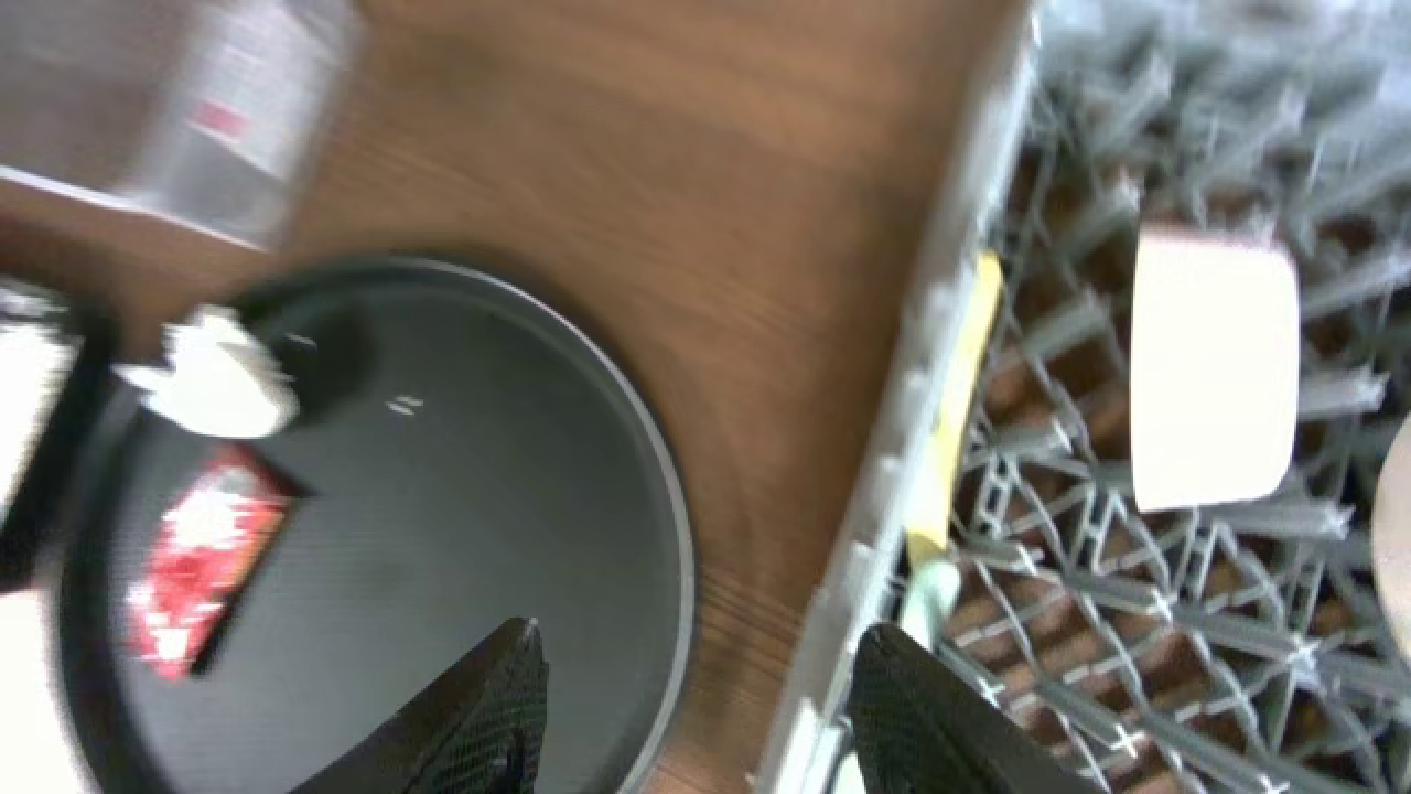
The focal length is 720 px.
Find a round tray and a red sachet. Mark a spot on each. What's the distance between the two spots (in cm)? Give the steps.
Round tray: at (472, 455), depth ≈ 40.4 cm
Red sachet: at (223, 519), depth ≈ 39.6 cm
Offset across the image ≈ 14.2 cm
Depth offset = 40.4 - 39.6 = 0.8 cm
Distance = sqrt(offset across the image^2 + depth offset^2) = sqrt(14.2^2 + 0.8^2) = 14.2 cm
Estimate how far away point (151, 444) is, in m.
0.419
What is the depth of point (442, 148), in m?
0.434
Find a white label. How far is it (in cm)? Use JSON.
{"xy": [261, 95], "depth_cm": 38.0}
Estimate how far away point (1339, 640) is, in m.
0.335
